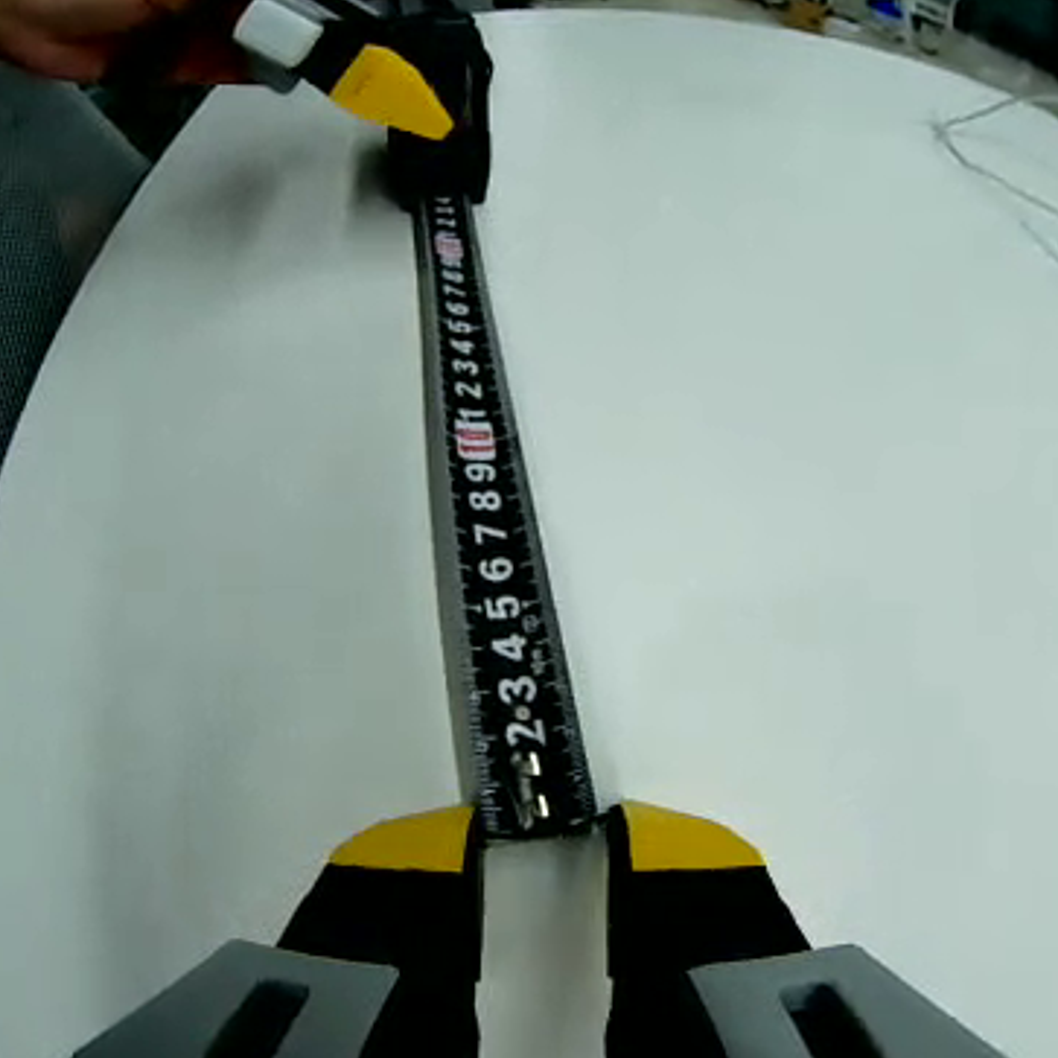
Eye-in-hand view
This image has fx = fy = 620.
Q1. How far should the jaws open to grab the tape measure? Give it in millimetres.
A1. 25 mm

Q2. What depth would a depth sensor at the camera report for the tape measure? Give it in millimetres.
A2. 129 mm

